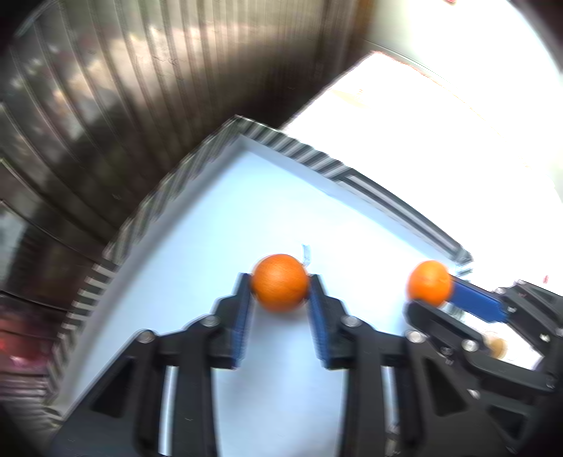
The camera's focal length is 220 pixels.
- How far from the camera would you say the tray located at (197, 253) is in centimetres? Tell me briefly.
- 14.7 centimeters from the camera.
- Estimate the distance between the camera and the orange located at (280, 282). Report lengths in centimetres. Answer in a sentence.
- The camera is 10.2 centimeters from the orange located at (280, 282).
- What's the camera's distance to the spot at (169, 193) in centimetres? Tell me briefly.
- 13.6 centimeters, roughly.
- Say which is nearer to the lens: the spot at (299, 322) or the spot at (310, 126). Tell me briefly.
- The spot at (299, 322), by the look of it.
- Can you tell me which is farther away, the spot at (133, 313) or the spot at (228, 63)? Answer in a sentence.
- That's the spot at (228, 63).
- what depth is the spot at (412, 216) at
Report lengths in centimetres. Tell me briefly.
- Close to 13.6 centimeters.
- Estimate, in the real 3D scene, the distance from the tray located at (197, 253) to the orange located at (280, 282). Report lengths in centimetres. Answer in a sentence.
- The distance is about 7.5 centimeters.
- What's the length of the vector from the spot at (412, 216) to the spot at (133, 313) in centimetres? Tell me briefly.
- Roughly 21.6 centimeters.
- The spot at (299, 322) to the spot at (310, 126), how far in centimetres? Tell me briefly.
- Best guess: 18.8 centimeters.
